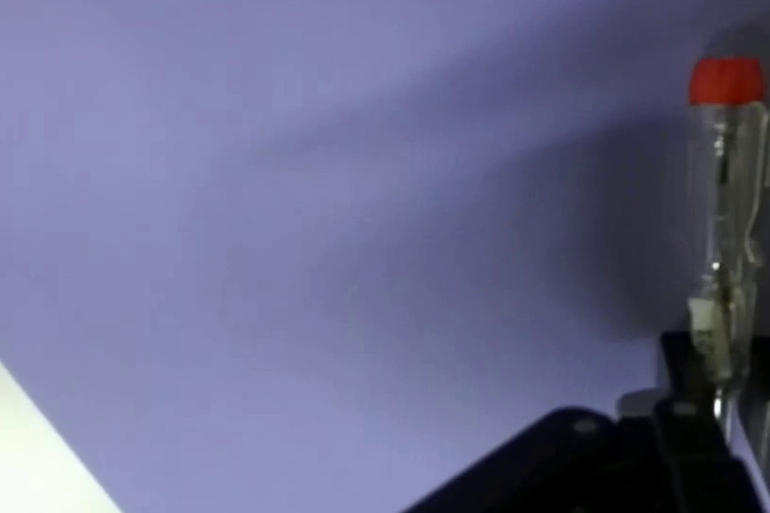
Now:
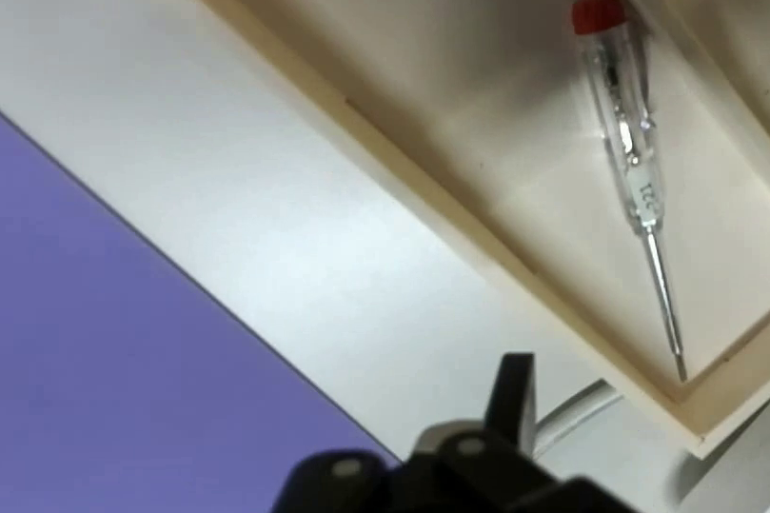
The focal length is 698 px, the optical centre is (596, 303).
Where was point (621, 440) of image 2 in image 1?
out of view
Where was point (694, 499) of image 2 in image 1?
out of view
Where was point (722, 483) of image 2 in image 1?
out of view
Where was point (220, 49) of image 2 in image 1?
out of view
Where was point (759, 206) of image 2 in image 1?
out of view
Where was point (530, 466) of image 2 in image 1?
on the gripper
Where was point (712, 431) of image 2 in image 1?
out of view
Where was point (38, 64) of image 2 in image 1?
out of view
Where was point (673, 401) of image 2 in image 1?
out of view
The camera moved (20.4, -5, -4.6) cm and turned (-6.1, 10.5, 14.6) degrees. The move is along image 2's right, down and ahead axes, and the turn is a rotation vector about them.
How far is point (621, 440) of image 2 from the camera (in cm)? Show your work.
Same point in image 1: out of view, so can't triangulate
Depth ≈ 29.0 cm
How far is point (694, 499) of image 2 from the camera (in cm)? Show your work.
Same point in image 1: out of view, so can't triangulate
Depth ≈ 29.4 cm
